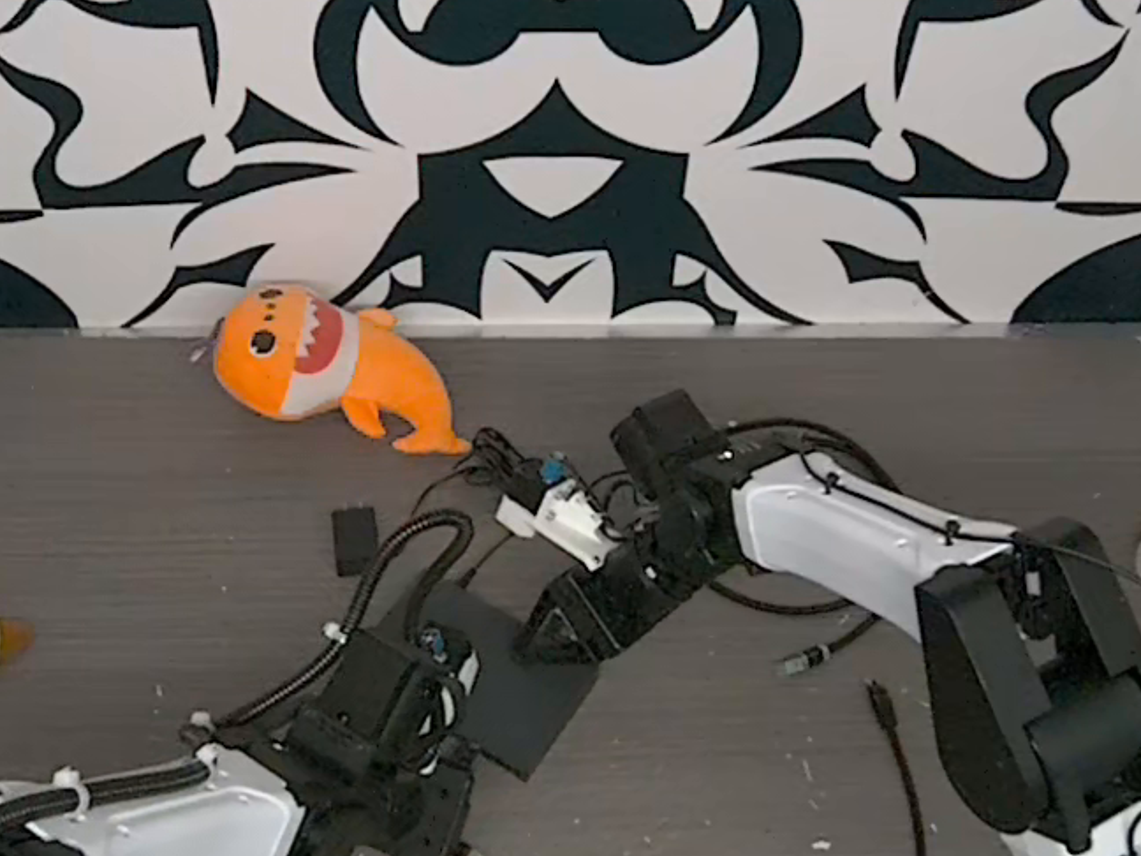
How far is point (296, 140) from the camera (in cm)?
112.7
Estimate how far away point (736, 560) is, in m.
0.809
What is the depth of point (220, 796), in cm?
61.7
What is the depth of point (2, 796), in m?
0.510
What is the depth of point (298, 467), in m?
1.142
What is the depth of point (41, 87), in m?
1.081
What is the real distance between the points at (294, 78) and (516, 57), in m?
0.182
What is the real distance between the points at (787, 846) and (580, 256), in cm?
56.8
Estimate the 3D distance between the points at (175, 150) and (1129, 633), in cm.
84.3
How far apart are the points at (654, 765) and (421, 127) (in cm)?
55.6
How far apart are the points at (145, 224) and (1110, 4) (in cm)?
82.0
